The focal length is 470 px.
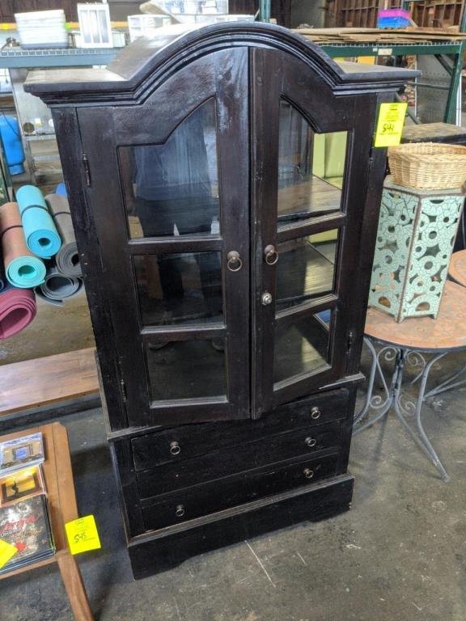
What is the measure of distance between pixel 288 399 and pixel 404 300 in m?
0.65

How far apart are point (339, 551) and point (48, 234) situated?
1.48 meters

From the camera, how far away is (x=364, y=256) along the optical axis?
1348 millimetres

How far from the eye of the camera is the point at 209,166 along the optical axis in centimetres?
109

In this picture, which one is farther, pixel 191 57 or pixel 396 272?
pixel 396 272

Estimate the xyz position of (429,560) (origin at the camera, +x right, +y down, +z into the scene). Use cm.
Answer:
(68, 87, 162)

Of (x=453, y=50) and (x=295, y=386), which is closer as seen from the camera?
(x=295, y=386)

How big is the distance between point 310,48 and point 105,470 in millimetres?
1771

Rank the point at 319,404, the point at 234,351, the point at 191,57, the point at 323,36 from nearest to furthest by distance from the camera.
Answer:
the point at 191,57
the point at 234,351
the point at 319,404
the point at 323,36

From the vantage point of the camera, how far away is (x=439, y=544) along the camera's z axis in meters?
1.67

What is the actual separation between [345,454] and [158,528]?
0.71m

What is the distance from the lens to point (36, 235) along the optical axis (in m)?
1.51

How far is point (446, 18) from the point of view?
7.12 meters

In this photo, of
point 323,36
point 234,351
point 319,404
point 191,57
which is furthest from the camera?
point 323,36

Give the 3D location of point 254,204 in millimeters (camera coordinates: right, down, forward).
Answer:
(51, -252, 1107)

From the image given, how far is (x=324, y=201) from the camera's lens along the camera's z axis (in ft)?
4.14

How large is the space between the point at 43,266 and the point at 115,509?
989 millimetres

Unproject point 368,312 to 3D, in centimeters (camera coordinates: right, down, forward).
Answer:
(54, 1, 186)

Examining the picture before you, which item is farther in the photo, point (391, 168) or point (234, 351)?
point (391, 168)

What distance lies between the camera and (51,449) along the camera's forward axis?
1.65 metres

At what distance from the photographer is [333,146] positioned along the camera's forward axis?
3.94 ft

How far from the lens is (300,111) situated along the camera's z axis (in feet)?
3.55

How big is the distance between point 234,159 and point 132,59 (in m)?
0.36
